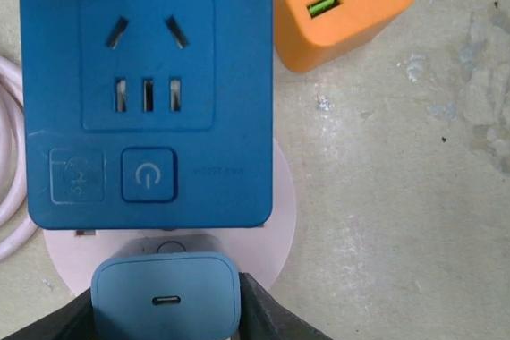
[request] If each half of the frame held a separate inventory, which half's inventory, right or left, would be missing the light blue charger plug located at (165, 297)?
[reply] Right
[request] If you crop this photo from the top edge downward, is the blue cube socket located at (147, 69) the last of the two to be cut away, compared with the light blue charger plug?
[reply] No
